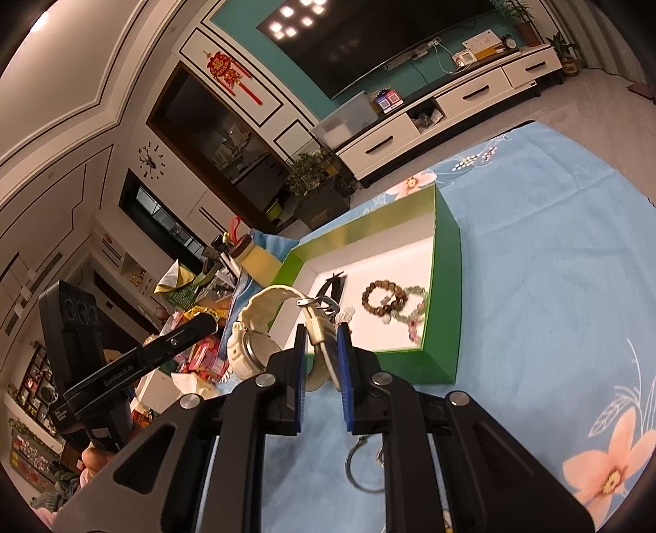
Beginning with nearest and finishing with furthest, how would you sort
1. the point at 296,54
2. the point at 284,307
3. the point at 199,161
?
the point at 284,307 < the point at 296,54 < the point at 199,161

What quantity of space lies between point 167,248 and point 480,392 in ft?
14.299

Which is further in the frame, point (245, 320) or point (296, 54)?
point (296, 54)

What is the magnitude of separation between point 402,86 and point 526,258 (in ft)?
6.442

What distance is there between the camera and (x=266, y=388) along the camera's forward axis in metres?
0.072

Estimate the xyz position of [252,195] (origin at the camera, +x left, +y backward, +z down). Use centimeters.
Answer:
(96.2, -318.6, -95.1)

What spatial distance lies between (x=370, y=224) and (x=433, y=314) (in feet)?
0.660

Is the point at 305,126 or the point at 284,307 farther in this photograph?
the point at 305,126

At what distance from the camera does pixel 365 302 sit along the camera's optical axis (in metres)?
0.321

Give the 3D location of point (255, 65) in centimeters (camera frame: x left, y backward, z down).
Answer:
(56.8, -153.4, -166.1)

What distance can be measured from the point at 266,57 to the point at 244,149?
247.1cm

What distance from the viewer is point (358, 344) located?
0.283m

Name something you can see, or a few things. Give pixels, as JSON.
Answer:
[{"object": "brown bead bracelet", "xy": [383, 298]}, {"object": "pink-and-green bead bracelet", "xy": [414, 313]}]

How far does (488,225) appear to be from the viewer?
257 mm

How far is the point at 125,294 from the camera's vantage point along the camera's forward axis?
370.3 centimetres

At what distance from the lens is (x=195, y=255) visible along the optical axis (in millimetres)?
3801

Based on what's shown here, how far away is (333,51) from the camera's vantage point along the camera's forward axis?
1.378 metres

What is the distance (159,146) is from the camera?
87.29 inches
